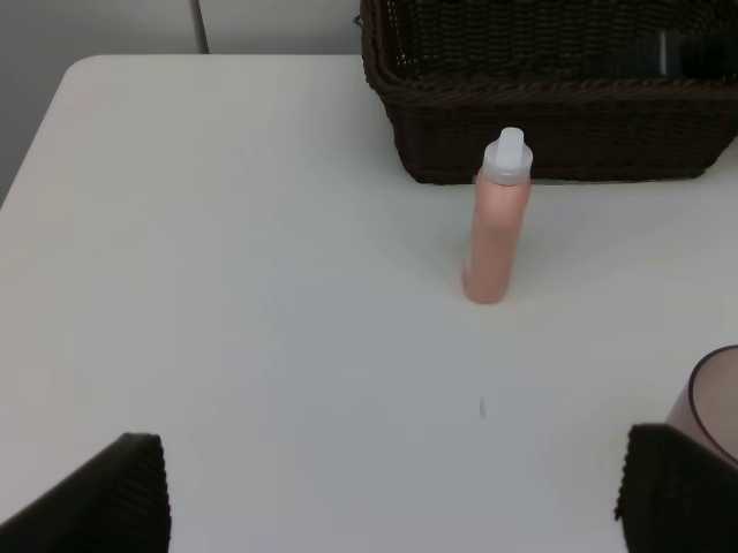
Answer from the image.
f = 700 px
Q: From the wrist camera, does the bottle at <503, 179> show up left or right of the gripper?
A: I'm going with right.
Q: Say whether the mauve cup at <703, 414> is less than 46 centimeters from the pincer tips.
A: yes
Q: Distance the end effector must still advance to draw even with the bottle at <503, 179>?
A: Looks like 28.1 centimeters.
